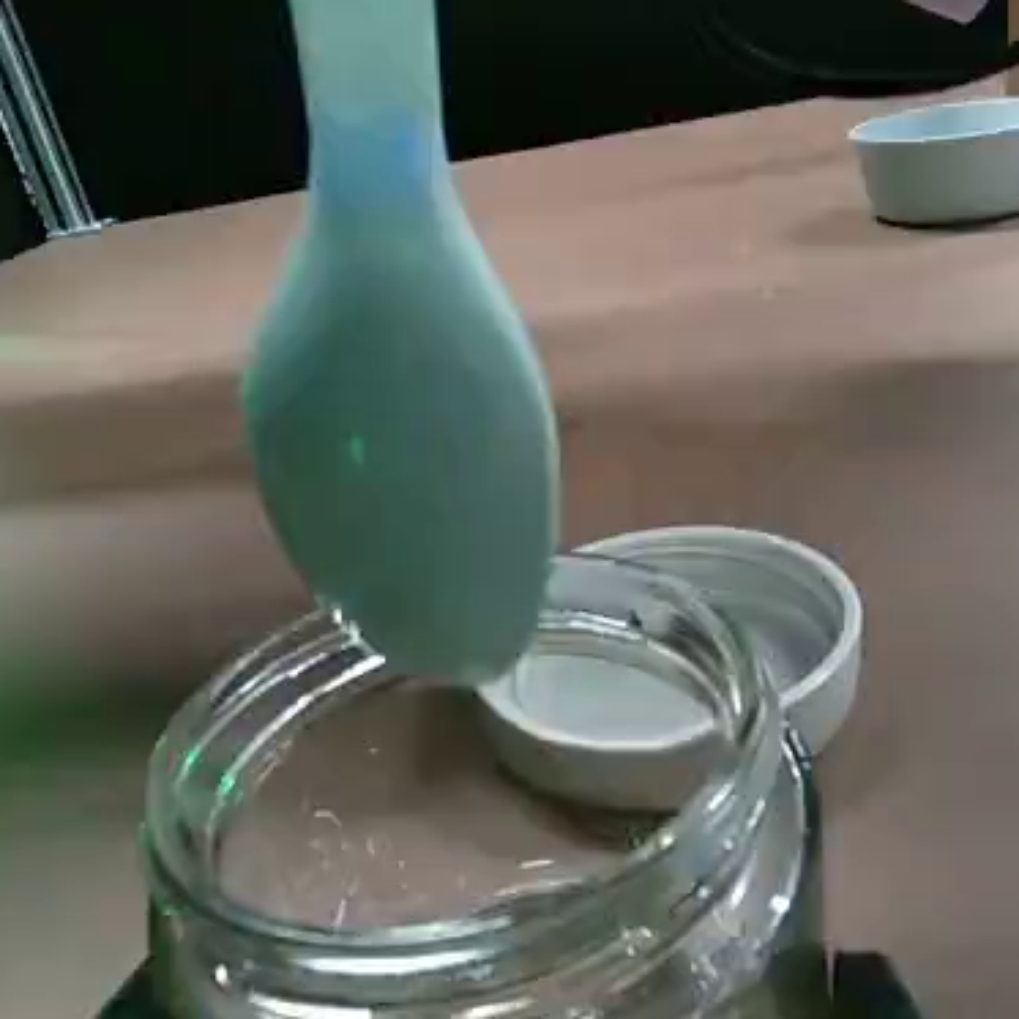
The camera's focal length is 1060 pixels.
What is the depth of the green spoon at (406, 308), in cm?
15.6
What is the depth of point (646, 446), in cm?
36.8
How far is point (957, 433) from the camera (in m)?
0.334
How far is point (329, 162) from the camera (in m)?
0.139
